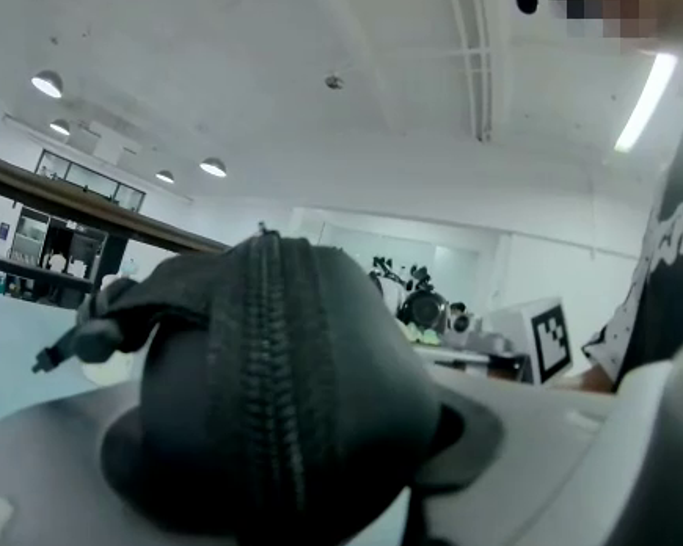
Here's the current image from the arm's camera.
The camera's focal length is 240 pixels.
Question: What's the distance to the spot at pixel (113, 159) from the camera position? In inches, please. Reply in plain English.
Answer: The range from the camera to the spot at pixel (113, 159) is 143.3 inches.

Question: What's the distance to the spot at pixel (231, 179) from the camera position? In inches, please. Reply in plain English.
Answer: The range from the camera to the spot at pixel (231, 179) is 193.6 inches.

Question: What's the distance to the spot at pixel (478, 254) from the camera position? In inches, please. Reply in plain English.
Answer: The range from the camera to the spot at pixel (478, 254) is 185.0 inches.

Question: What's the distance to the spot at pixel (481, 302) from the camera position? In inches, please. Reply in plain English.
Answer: The range from the camera to the spot at pixel (481, 302) is 166.2 inches.

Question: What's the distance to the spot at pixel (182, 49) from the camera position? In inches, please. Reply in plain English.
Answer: The range from the camera to the spot at pixel (182, 49) is 79.4 inches.

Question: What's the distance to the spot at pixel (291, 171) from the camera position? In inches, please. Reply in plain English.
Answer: The range from the camera to the spot at pixel (291, 171) is 166.2 inches.

